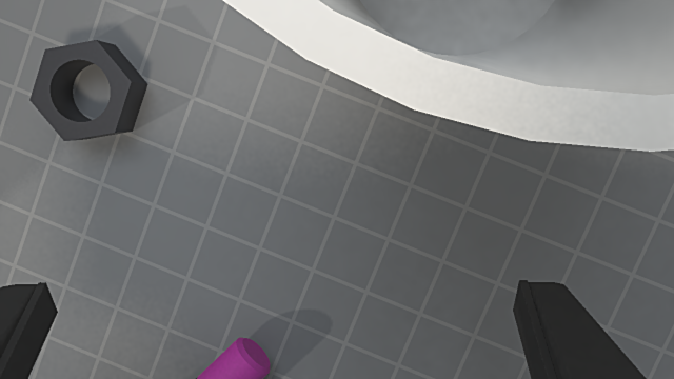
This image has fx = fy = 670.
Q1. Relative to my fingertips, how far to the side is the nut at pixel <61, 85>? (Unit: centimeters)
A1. left by 5.1 centimeters

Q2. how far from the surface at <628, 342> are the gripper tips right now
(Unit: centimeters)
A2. 8.5 centimeters

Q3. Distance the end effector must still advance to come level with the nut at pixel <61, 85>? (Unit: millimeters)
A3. 54 millimeters

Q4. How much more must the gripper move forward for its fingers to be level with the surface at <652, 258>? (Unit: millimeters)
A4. 32 millimeters

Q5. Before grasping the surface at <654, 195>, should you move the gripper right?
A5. yes

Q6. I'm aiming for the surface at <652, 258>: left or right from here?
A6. right

